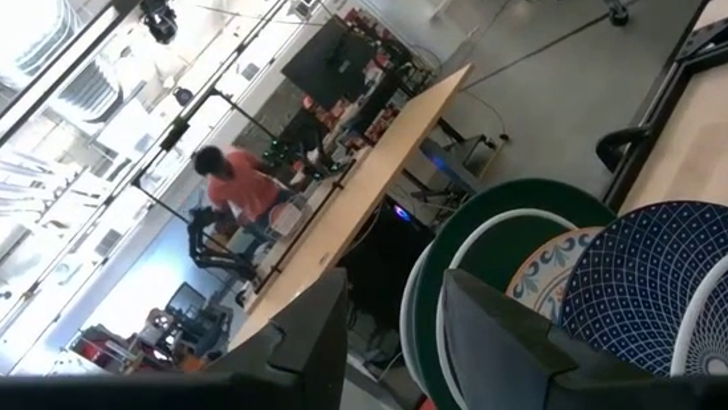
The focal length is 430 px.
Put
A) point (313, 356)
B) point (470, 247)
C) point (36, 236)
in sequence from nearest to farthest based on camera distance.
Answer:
point (313, 356)
point (470, 247)
point (36, 236)

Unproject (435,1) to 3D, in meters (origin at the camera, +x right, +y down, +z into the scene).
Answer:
(0.784, -2.228, 4.739)

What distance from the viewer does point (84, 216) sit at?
388.2 centimetres

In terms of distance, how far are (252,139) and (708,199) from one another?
10.696ft

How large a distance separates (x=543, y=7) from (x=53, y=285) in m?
5.270

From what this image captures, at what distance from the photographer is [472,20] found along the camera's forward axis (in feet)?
16.006

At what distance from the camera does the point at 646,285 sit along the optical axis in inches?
10.96

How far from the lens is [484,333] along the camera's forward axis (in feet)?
0.260

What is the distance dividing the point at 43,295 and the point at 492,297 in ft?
16.317

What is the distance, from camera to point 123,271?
13.328ft

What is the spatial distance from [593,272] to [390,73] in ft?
9.095

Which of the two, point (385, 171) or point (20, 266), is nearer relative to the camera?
point (385, 171)

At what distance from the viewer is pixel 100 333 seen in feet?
13.488

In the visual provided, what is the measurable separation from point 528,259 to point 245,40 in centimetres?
417.3

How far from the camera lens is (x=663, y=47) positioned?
226.9 cm

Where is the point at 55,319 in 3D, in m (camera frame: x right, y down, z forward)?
(-2.944, 1.086, 3.991)

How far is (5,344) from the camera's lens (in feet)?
12.804

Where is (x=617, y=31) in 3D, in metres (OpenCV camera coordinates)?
(1.627, -1.117, 2.775)

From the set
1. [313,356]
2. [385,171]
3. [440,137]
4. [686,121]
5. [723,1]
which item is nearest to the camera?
[313,356]

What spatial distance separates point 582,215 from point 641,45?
2.667 meters

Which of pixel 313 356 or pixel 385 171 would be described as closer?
pixel 313 356

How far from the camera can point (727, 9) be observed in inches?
25.21

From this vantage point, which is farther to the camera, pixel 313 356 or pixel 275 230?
pixel 275 230
